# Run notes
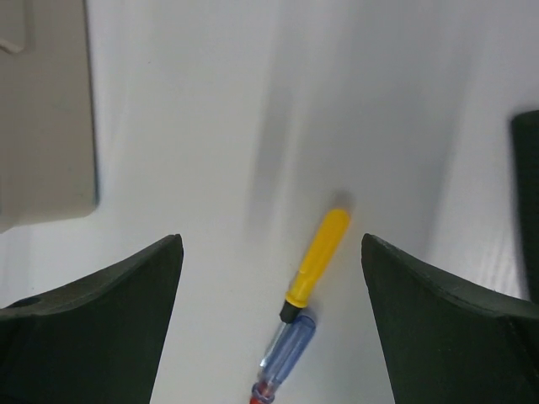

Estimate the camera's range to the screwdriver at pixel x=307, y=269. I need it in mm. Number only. 246
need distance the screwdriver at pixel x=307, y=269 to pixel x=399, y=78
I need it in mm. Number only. 150
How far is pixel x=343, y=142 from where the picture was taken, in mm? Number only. 245
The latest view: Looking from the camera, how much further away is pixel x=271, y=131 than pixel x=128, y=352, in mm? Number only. 178
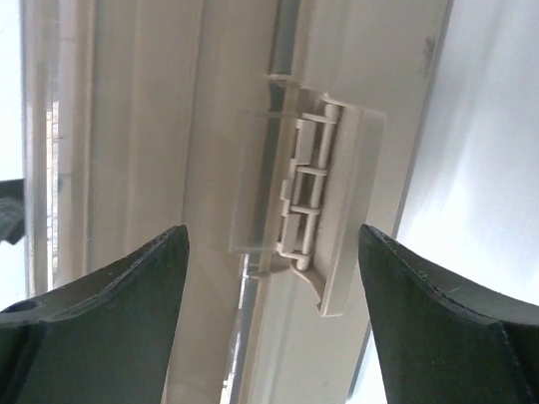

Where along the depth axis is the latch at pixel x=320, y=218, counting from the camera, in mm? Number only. 172
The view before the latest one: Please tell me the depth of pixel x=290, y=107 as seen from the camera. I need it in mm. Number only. 265
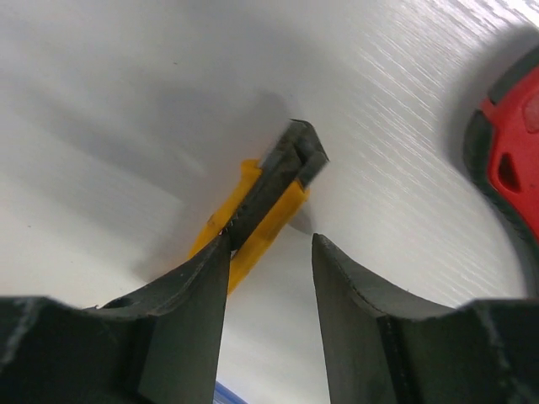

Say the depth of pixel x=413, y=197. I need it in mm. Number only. 131
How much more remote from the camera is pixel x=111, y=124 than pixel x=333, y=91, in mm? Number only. 25
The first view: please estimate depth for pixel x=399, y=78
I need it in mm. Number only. 226
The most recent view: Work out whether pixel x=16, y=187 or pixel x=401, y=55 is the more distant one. pixel x=16, y=187
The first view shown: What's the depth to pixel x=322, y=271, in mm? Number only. 249
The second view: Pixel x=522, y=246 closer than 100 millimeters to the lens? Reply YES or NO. NO.
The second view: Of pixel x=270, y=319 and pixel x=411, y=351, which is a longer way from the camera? pixel x=270, y=319
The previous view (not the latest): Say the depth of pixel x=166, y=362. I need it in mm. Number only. 122
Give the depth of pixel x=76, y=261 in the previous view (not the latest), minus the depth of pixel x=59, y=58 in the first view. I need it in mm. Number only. -179
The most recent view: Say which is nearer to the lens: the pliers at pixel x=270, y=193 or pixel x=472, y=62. pixel x=472, y=62
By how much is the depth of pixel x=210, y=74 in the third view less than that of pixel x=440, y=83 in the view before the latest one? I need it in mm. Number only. 106
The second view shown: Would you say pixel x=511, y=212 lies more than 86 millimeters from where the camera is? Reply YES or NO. YES.
